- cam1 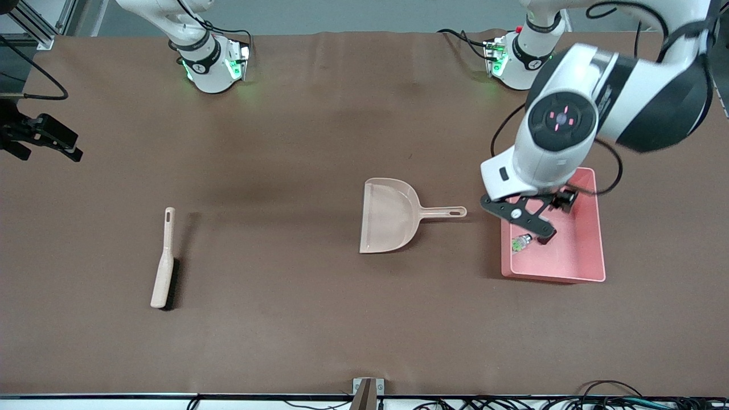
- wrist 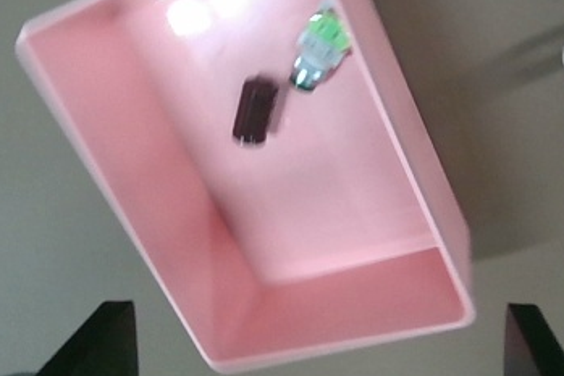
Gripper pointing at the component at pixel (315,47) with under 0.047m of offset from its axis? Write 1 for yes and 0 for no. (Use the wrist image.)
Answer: 0
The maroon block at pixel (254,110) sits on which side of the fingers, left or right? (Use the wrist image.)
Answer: Left, as far as I can tell.
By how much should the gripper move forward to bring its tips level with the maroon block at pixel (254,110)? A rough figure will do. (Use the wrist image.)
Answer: Looks like 0.36m.
